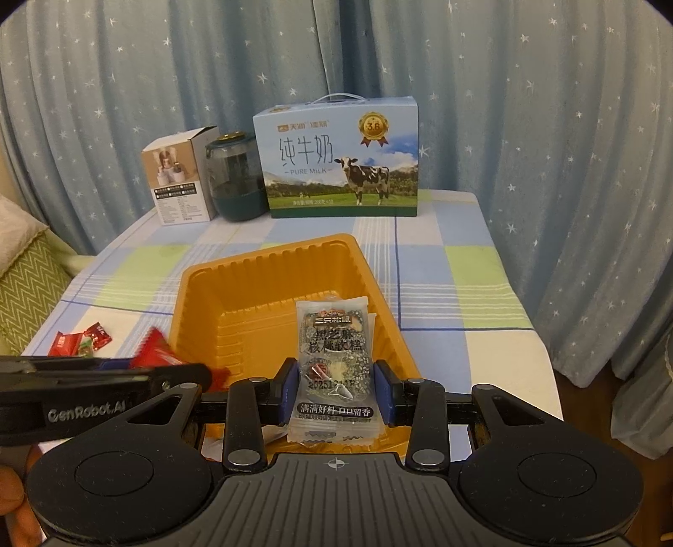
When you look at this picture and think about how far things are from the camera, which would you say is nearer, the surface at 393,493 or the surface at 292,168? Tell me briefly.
Should be the surface at 393,493.
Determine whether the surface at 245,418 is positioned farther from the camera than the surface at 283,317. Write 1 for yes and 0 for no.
0
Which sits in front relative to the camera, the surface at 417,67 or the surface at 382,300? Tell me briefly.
That would be the surface at 382,300.
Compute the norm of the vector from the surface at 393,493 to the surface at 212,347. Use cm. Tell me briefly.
Best guess: 33.1cm.
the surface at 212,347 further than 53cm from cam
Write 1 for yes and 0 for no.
0
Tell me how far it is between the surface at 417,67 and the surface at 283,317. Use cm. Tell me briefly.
It comes to 57.0cm.
